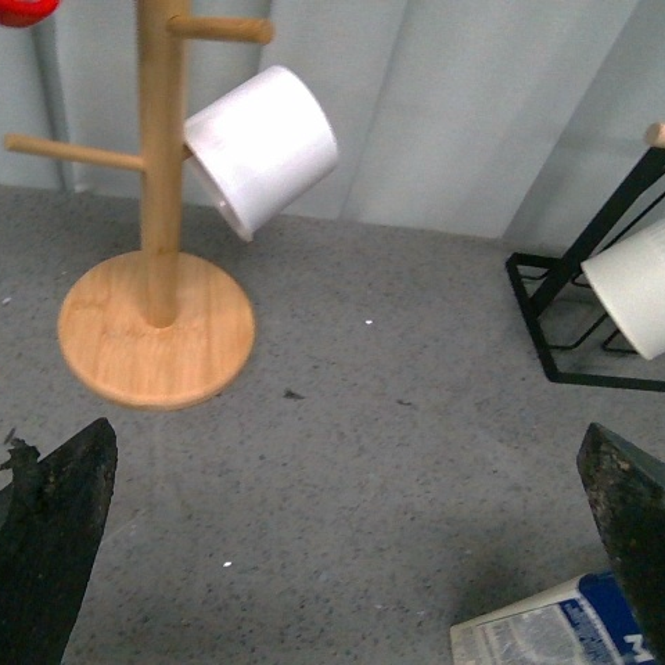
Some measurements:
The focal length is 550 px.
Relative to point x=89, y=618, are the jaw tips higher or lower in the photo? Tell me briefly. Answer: In the photo, the jaw tips appear higher than point x=89, y=618.
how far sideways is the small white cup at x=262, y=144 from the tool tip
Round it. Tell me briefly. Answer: From here, 0.02 metres to the left.
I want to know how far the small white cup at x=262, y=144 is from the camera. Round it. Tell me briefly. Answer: Depth: 0.27 metres.
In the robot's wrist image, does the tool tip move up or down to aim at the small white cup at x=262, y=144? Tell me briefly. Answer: Looks like up.
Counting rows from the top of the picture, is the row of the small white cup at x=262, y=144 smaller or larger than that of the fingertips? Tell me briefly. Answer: The row number is smaller for the small white cup at x=262, y=144.
